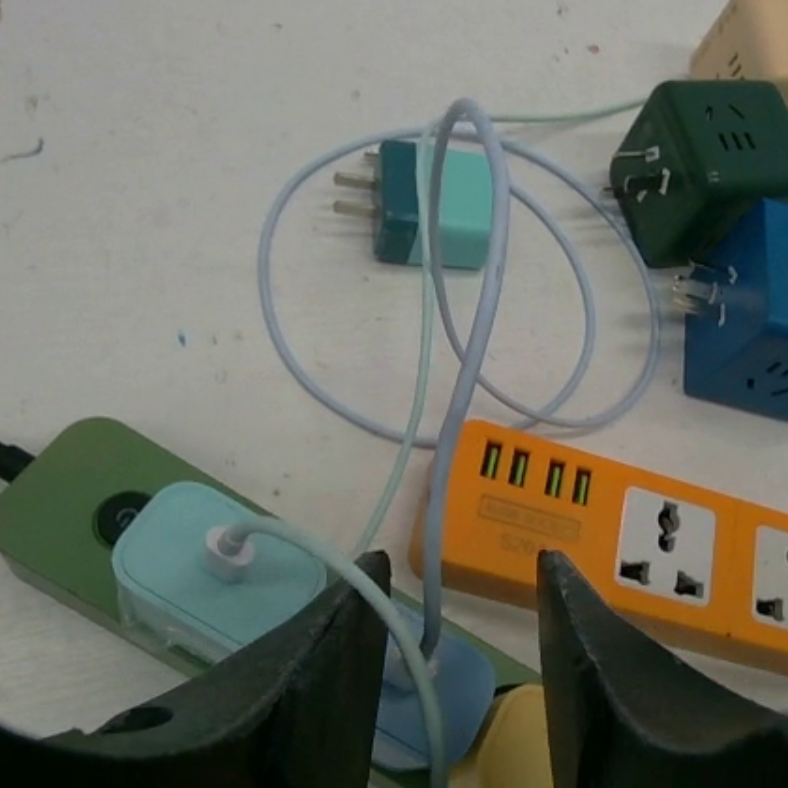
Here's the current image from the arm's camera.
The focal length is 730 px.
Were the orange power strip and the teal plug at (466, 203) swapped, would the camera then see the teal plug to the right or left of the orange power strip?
right

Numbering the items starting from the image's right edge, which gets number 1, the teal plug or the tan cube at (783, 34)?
the tan cube

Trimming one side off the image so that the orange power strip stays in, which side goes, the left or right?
left

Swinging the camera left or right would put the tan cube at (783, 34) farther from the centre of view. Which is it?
left

